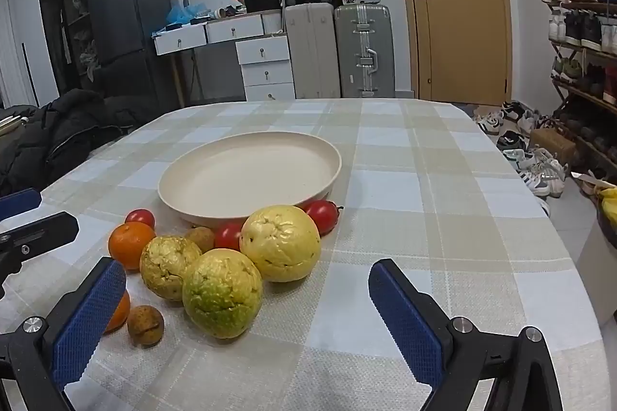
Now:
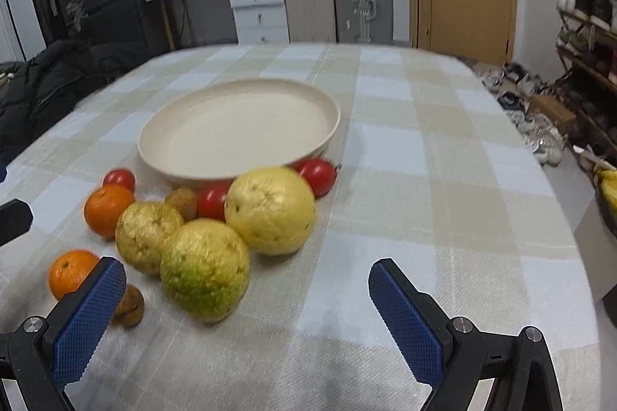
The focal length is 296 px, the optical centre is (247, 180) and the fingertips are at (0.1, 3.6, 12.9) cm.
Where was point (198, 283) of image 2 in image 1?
[217, 299]
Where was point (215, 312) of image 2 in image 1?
[231, 327]
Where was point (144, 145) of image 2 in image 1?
[163, 190]
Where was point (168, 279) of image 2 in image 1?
[190, 297]
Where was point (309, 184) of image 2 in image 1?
[314, 222]
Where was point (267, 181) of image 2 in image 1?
[277, 215]
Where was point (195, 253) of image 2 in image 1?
[215, 274]
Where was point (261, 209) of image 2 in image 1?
[272, 238]
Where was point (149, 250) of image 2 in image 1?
[172, 276]
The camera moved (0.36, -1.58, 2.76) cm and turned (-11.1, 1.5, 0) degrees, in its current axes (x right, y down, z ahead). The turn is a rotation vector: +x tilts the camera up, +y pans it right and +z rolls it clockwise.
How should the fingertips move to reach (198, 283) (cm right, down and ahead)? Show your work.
Same point in image 1: (217, 299)
Lens distortion: small
Corrected for the turn = (217, 299) rotated by (11.1, -1.5, 0) degrees = (211, 237)
Parallax in y = 237 - 283 = -46 px
Pixels from centre = 237 - 180 = 57 px
Depth = (focal length * move down - pixels from centre * move ahead) / parallax = (296 * (-1.58) - 57 * 2.76) / (-46) = (-467.68 - 157.32) / (-46) = -625 / (-46) = 13.6 cm
Right of the camera ~ -2.4 cm
Down from the camera ~ 5.0 cm
From the fingertips = (right, down, depth) - fingertips = (-2.4, 5.0, 13.6) - (0.1, 3.6, 12.9) = (-2.5, 1.4, 0.7) cm
Would the fingertips close on that exact spot? maybe
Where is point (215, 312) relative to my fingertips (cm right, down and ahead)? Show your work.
Same point in image 1: (231, 327)
Lens distortion: too large to triangulate
Depth by eye ~ 15.0 cm
Right of the camera ~ -1.8 cm
Down from the camera ~ 7.2 cm
From the fingertips = (right, down, depth) - fingertips = (-1.8, 7.2, 15.0) - (0.1, 3.6, 12.9) = (-1.9, 3.6, 2.1) cm
Would the fingertips close on that exact spot? no
